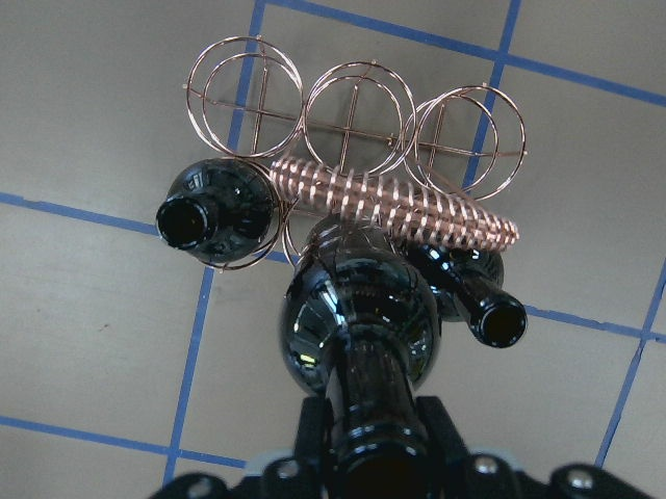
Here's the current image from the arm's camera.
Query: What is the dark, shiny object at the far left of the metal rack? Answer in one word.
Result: bottle
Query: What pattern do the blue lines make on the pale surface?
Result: a grid
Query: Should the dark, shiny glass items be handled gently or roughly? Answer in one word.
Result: gently
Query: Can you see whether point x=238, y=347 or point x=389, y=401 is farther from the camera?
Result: point x=238, y=347
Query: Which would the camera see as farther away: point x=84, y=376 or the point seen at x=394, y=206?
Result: point x=84, y=376
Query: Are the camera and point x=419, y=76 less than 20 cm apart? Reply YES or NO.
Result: NO
